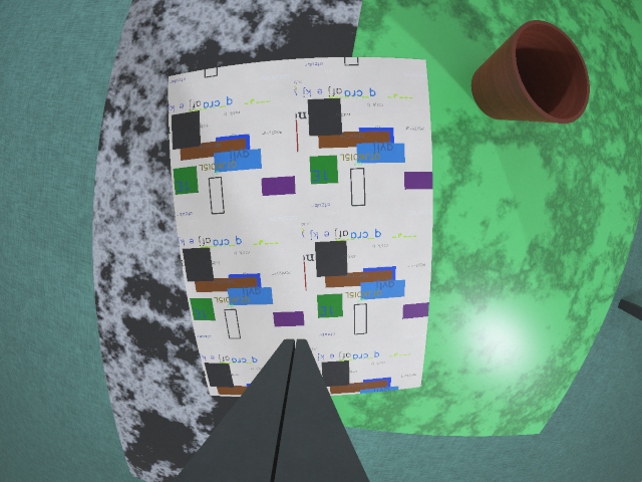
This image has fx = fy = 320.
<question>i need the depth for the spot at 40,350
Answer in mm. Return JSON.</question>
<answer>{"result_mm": 1007}</answer>
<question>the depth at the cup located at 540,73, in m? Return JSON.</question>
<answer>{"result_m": 0.191}</answer>
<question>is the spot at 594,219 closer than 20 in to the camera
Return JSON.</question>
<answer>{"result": true}</answer>
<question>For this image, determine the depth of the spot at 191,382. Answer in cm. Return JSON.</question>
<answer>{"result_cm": 28.2}</answer>
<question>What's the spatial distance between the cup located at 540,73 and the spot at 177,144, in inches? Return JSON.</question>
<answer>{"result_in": 11.8}</answer>
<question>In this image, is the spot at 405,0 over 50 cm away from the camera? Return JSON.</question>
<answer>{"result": false}</answer>
